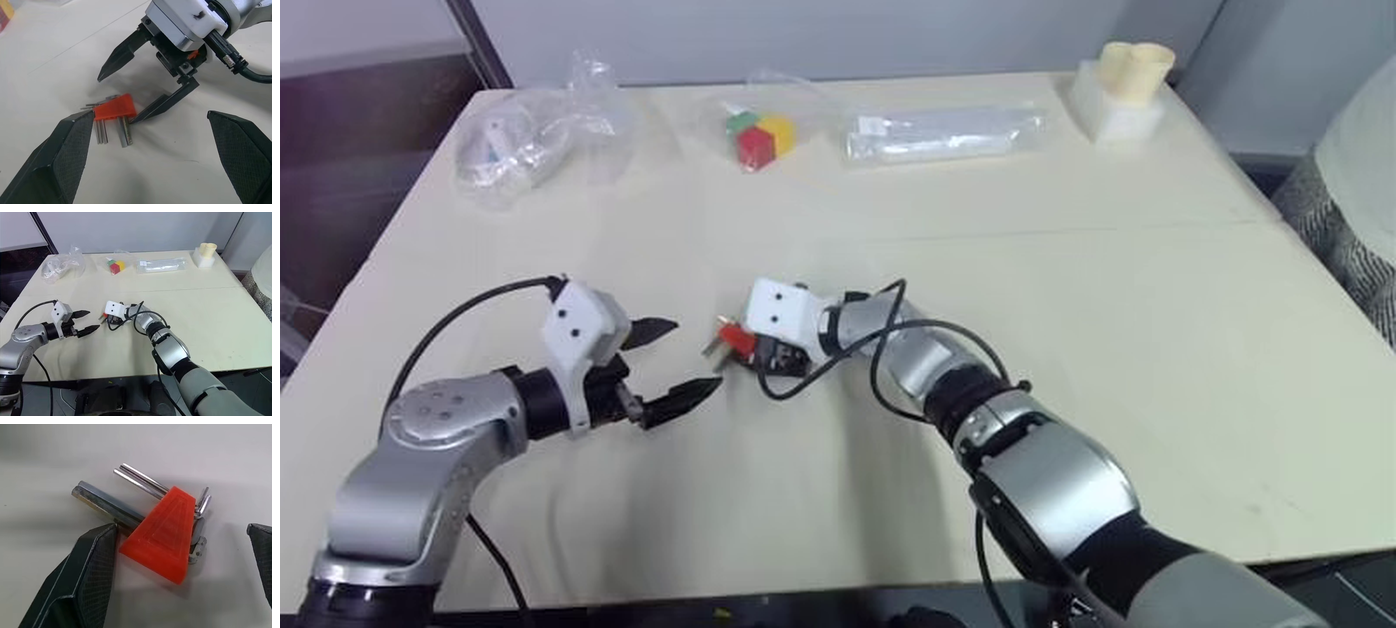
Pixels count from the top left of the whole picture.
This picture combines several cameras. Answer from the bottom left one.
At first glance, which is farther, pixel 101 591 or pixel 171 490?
pixel 171 490

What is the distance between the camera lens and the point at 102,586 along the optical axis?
7.6 cm

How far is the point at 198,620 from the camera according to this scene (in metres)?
0.094

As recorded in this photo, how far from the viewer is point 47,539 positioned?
0.314 feet

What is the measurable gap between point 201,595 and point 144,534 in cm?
3.8

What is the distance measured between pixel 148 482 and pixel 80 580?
7.0cm

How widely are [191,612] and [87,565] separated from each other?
0.176 feet

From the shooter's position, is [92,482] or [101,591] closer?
[101,591]

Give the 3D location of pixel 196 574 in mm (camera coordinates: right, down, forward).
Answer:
(28, 22, 103)

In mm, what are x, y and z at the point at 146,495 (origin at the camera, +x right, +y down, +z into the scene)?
(6, -15, 115)

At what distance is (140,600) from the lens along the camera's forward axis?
0.094m

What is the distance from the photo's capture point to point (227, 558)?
109 mm

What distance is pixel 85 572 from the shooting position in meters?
0.065

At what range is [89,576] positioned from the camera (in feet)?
0.220

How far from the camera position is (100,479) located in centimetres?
11.2

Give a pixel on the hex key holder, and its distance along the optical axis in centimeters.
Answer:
(165,534), 9.4 centimeters
